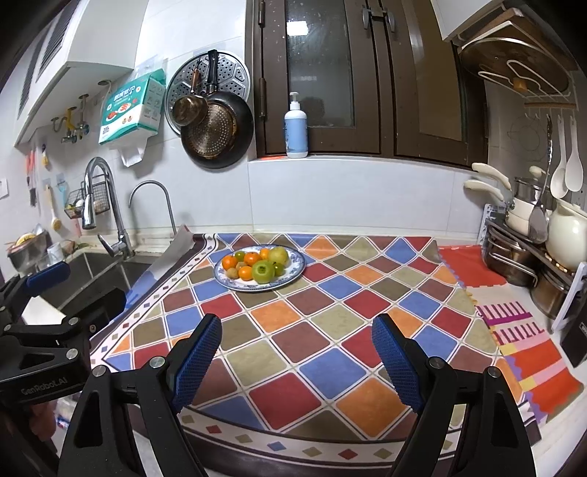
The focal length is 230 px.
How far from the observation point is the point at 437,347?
0.286 meters

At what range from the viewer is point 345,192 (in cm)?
58.1

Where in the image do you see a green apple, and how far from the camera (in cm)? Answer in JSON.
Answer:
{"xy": [263, 272], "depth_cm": 45.8}

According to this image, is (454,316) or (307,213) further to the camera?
(307,213)

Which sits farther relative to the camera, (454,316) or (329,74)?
(329,74)

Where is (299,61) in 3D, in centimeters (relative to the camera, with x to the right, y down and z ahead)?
(0.8, -56.6, 49.4)

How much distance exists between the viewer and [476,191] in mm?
506

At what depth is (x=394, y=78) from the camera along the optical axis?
46.5cm

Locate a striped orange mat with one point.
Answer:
[528,341]

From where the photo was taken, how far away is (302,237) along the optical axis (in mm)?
618

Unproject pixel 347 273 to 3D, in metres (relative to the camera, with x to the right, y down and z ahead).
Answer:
(0.116, 0.047, 0.510)

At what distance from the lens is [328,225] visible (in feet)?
2.059

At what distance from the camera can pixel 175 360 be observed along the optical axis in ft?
0.232

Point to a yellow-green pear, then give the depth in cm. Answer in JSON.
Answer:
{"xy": [278, 254], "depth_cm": 51.6}

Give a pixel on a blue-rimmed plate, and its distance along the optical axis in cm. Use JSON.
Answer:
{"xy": [298, 265], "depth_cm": 52.6}

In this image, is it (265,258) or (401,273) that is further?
(265,258)

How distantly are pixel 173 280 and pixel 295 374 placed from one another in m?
0.389

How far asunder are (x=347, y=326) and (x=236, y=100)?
58.1 cm

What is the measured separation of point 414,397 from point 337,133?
2.131 feet

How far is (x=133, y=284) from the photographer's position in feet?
1.728

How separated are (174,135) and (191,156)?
0.114 metres
